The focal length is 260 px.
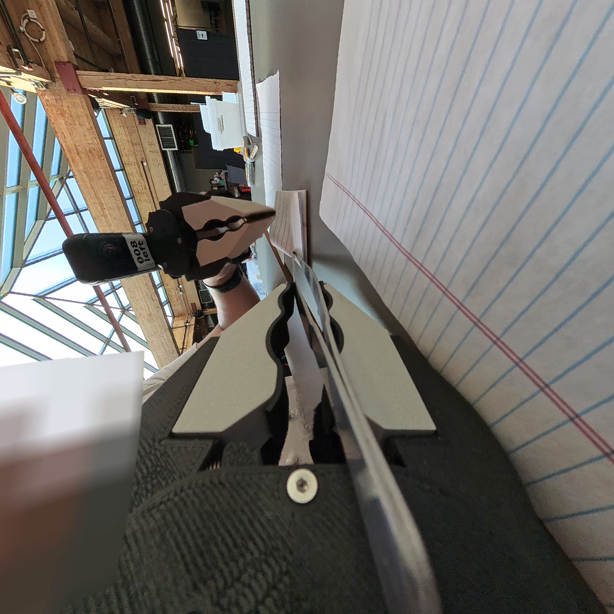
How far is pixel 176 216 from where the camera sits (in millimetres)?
268

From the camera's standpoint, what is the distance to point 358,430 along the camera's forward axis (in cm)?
6.5

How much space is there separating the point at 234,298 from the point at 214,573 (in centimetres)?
40.6

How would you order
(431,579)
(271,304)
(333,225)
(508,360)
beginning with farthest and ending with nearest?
(333,225) → (271,304) → (508,360) → (431,579)

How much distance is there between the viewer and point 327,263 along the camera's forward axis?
173 millimetres

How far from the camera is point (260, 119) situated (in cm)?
33.9

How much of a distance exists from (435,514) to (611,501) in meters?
0.033

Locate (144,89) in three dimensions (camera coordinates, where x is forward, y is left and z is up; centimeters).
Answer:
(394.2, 248.8, 333.0)

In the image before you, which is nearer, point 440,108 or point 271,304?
point 440,108

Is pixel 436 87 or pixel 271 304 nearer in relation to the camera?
pixel 436 87

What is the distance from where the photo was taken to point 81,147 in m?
4.107

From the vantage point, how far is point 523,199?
54 mm

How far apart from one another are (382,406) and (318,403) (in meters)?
0.196

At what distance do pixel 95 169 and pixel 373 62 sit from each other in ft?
19.407

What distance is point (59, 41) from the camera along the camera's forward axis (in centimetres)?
350.9

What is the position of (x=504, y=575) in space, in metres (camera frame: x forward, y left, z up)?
(0.040, -0.030, -0.041)

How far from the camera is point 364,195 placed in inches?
4.55
